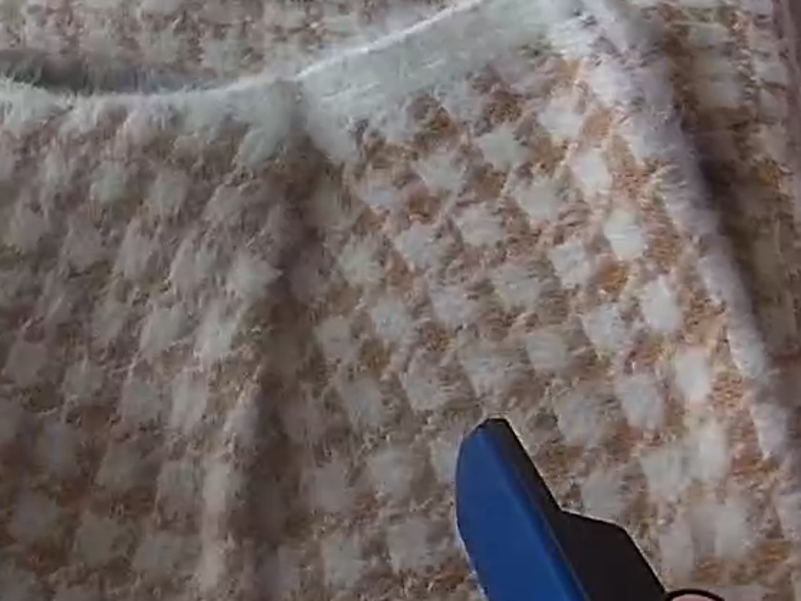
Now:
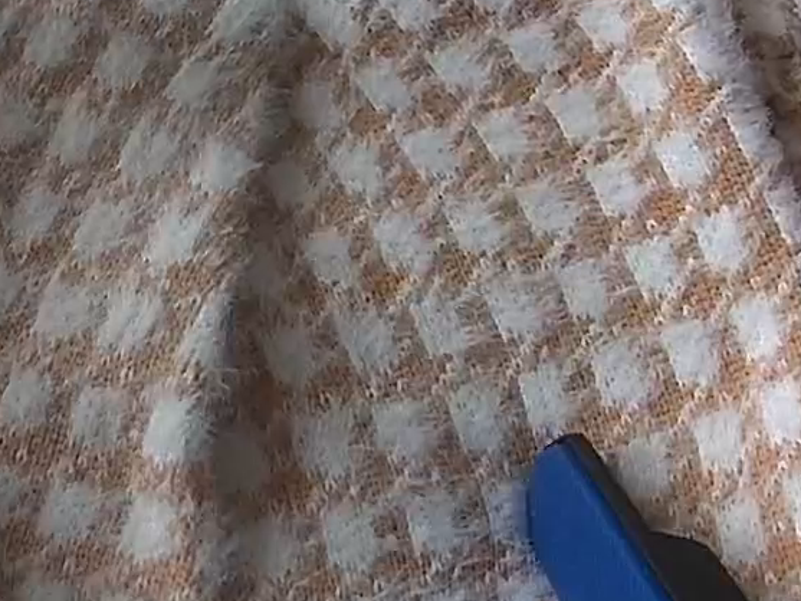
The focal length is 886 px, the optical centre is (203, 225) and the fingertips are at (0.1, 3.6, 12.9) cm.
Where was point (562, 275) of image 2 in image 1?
[526, 340]
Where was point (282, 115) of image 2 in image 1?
[297, 226]
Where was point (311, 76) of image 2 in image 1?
[321, 189]
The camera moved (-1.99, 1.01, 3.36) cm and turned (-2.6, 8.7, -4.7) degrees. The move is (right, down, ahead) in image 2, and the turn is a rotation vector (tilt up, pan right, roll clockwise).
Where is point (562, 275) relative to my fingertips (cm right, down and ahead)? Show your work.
In image 1: (526, 340)
Lens distortion: noticeable, but triangulation still works here
Corrected for the turn = (526, 340) rotated by (2.6, -8.7, 4.7) degrees = (371, 315)
Disparity in x = 371 − 562 = -191 px
Pixels from centre = 371 − 203 = 168 px
Depth = (focal length × move right − pixels from centre × move ahead) / disparity = (886 × (-1.99) − 168 × 3.36) / (-191) = (-1763.14 − 564.48) / (-191) = -2327.62 / (-191) = 12.2 cm
Right of the camera ≈ 5.2 cm
Down from the camera ≈ 0.7 cm
Offset = (right, down, depth) − fingertips = (5.2, 0.7, 12.2) − (0.1, 3.6, 12.9) = (5.1, -2.9, -0.7) cm
Would closing now pinch that exact spot? no
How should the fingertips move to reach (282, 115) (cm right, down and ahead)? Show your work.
In image 1: (297, 226)
Lens distortion: small
Corrected for the turn = (297, 226) rotated by (2.6, -8.7, 4.7) degrees = (163, 188)
Disparity in x = 163 − 282 = -119 px
Pixels from centre = 163 − 203 = -40 px
Depth = (focal length × move right − pixels from centre × move ahead) / disparity = (886 × (-1.99) − (-40) × 3.36) / (-119) = (-1763.14 − (-134.4)) / (-119) = -1628.74 / (-119) = 13.7 cm
Right of the camera = (x − centre x) × depth / focal length = (282 − 203) × 13.7 / 886 = 1.2 cm
Down from the camera = (y − centre y) × depth / focal length = (115 − 225) × 13.7 / 886 = -1.7 cm
Offset = (right, down, depth) − fingertips = (1.2, -1.7, 13.7) − (0.1, 3.6, 12.9) = (1.1, -5.3, 0.8) cm
Would closing now pinch that exact spot? no
